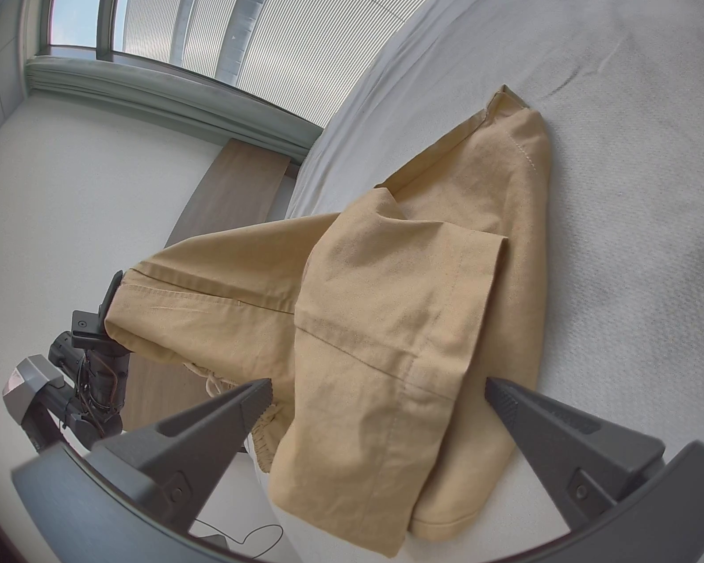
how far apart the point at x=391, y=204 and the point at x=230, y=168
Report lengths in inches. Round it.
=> 51 in
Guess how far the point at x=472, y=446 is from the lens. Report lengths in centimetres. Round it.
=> Roughly 8 cm.
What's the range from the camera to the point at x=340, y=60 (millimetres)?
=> Close to 814 mm.
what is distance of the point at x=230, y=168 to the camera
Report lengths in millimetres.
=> Roughly 1080 mm.
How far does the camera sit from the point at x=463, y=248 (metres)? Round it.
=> Roughly 0.10 m.
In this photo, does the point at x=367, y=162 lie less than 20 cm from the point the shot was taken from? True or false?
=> false
